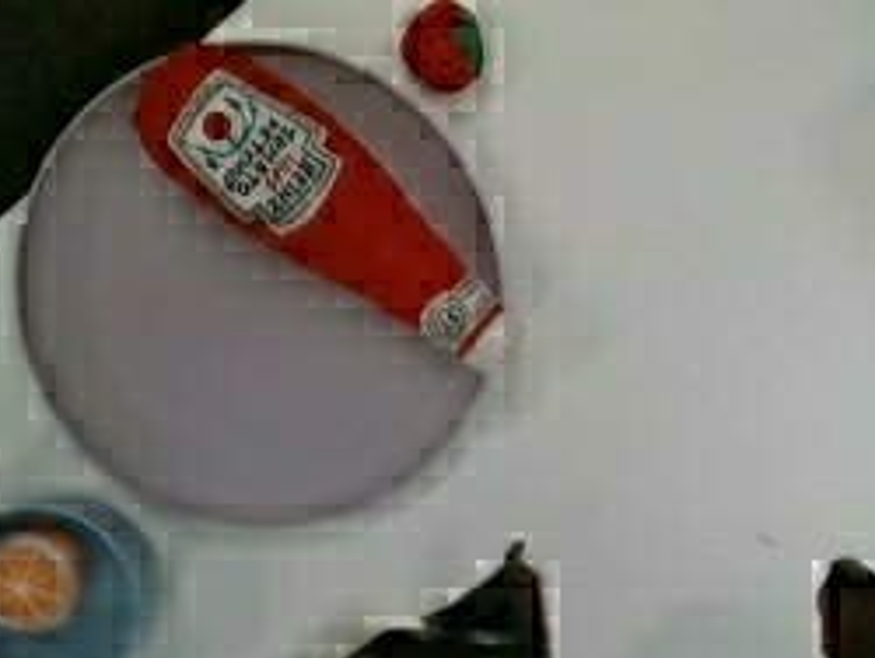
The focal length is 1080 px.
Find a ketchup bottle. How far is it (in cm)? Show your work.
Position in the image: (243, 141)
Edges: (152, 77), (506, 329)
Size in pixels = √((506 − 152)² + (329 − 77)²) = 435 px
True size ≈ 21.7 cm
Depth = focal length × true size / size in pixels = 1080 × 21.7 / 435 = 53.9 cm
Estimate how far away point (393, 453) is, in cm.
58.0
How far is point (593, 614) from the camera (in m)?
0.59
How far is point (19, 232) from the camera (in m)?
0.57
